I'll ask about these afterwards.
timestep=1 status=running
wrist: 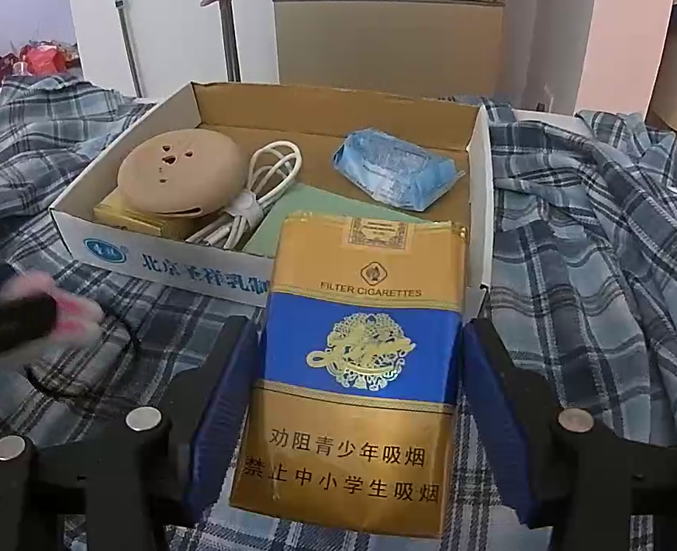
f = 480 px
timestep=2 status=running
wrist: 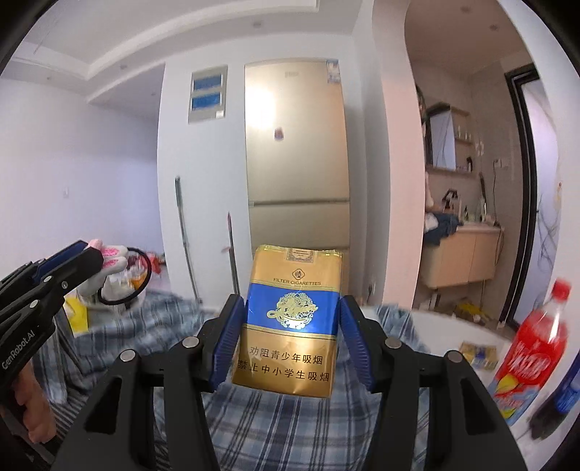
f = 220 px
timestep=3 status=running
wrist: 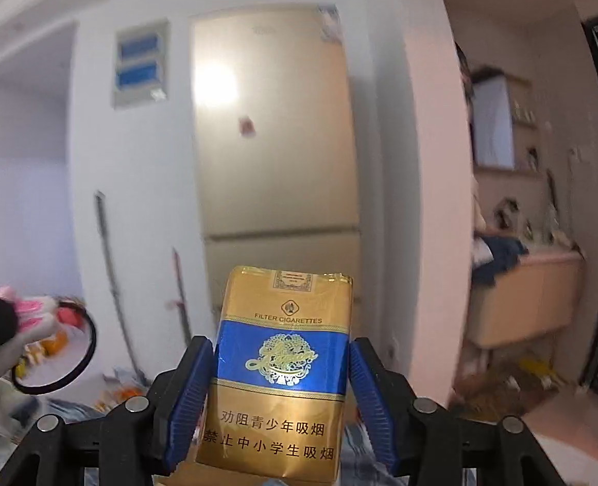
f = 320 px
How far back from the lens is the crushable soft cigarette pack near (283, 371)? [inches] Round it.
about 4 inches
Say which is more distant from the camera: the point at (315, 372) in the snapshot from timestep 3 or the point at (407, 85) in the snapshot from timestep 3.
the point at (407, 85) in the snapshot from timestep 3
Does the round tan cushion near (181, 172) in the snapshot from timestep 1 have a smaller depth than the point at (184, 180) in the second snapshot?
yes
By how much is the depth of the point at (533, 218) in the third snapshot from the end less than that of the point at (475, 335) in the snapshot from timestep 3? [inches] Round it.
39 inches
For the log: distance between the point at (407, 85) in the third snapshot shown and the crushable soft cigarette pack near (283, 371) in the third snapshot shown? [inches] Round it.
about 50 inches
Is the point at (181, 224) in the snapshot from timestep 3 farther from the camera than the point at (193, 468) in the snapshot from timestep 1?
yes
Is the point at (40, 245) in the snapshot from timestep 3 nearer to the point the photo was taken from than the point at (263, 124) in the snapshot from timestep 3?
no
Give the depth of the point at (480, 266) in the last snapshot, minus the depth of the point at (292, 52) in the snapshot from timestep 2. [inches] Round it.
-9 inches
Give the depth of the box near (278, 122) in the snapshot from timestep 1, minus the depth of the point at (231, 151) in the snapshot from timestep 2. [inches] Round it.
-48 inches
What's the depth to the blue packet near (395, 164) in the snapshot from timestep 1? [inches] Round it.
about 12 inches
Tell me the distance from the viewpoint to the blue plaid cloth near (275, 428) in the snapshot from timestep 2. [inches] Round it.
about 8 inches
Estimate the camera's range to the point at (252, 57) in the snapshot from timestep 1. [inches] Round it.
about 60 inches
